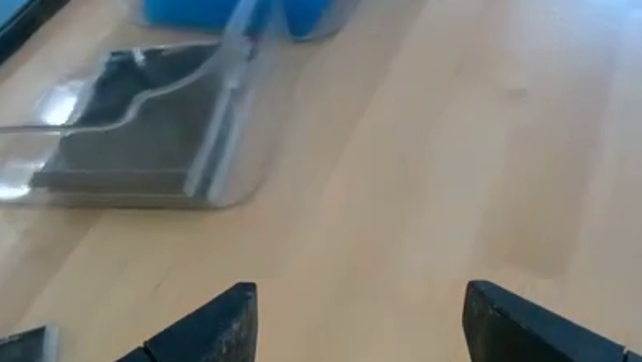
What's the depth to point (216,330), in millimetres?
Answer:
It's 79 millimetres away.
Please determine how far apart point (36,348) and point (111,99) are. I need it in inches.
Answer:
Around 7.6 inches.
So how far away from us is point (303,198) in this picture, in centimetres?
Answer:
Roughly 32.4 centimetres from the viewpoint.
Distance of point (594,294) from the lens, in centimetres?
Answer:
I'd estimate 25.2 centimetres.
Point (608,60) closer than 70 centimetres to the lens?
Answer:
Yes
